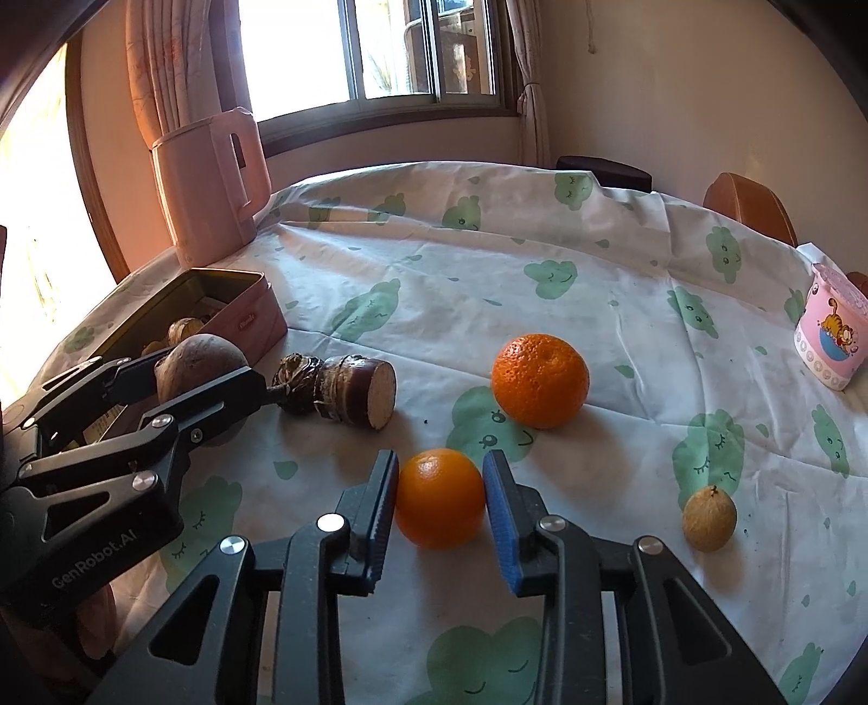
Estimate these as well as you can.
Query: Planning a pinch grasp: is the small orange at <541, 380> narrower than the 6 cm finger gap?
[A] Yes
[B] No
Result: [A]
